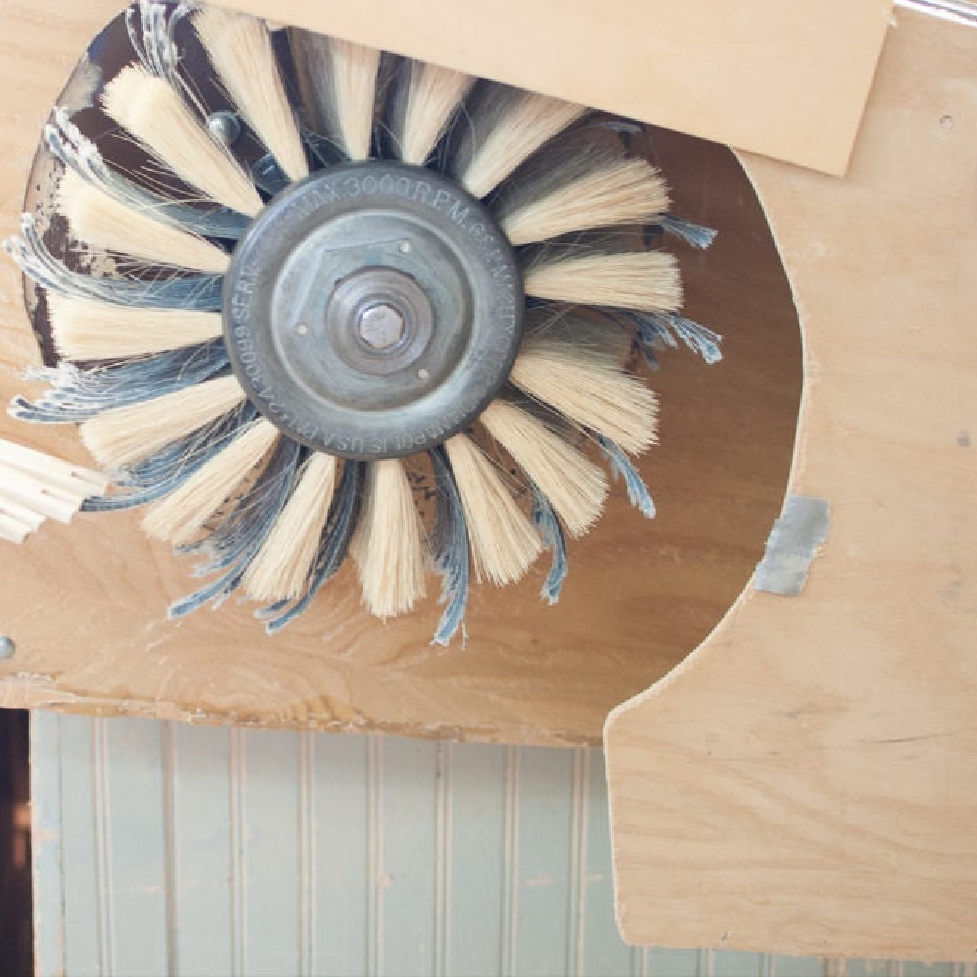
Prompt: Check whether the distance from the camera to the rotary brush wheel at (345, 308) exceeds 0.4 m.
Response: Yes.

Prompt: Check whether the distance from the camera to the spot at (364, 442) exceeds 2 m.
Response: No.

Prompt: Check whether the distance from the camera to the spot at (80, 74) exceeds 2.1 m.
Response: No.

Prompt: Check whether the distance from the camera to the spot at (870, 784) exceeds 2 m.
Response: No.

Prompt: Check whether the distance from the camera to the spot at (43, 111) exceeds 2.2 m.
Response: No.

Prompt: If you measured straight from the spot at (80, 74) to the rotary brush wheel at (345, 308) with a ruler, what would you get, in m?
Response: 0.185 m

